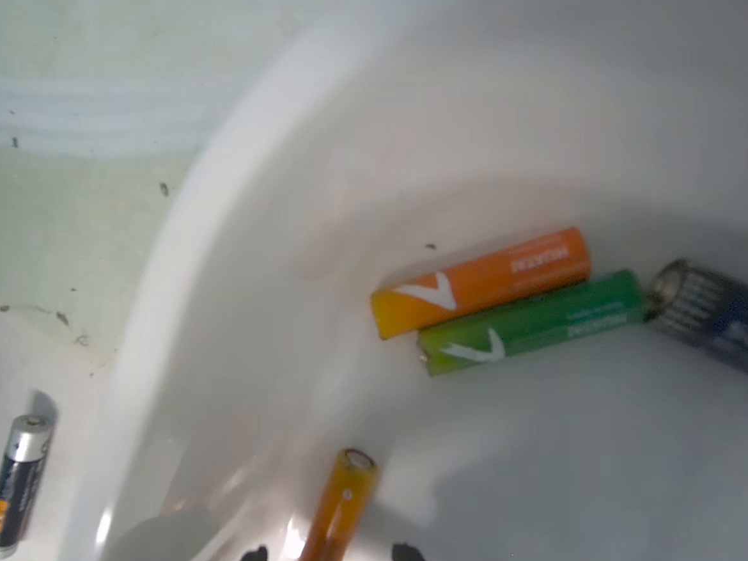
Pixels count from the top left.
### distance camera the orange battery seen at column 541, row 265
I'd say 9.0 cm.

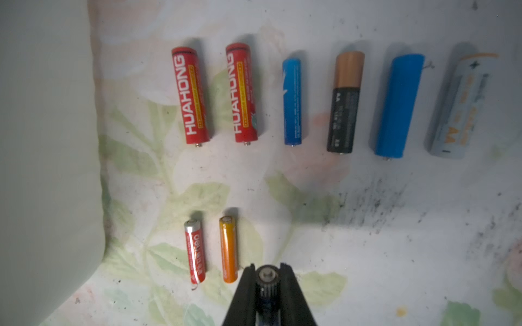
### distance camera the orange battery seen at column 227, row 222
I'd say 11.8 cm.

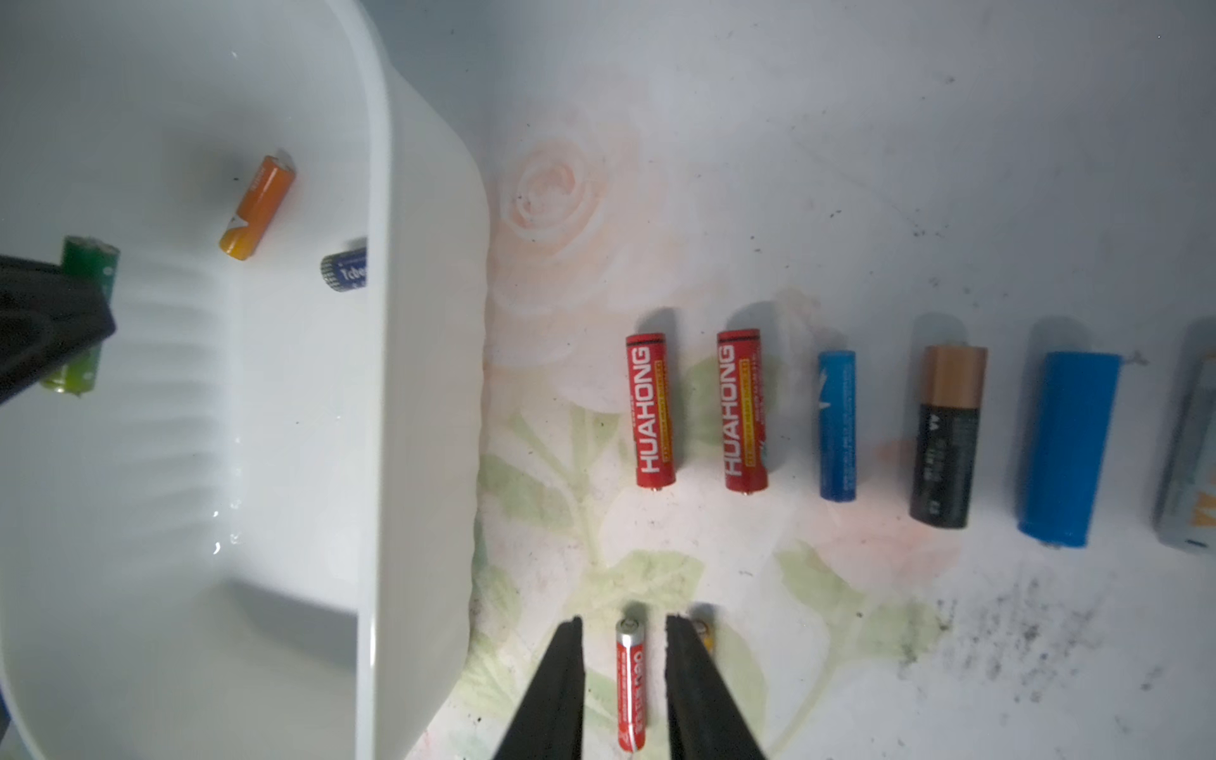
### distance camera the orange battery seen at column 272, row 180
I'd say 17.3 cm.

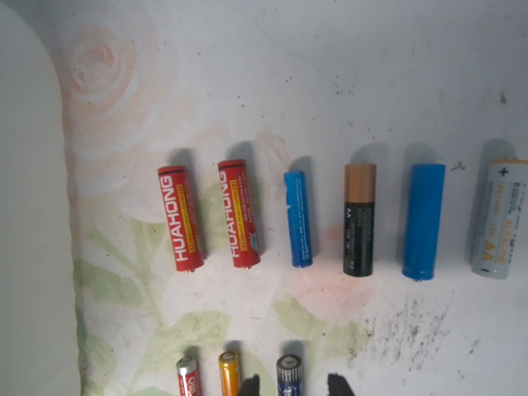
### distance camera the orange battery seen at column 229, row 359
I'd say 14.9 cm.

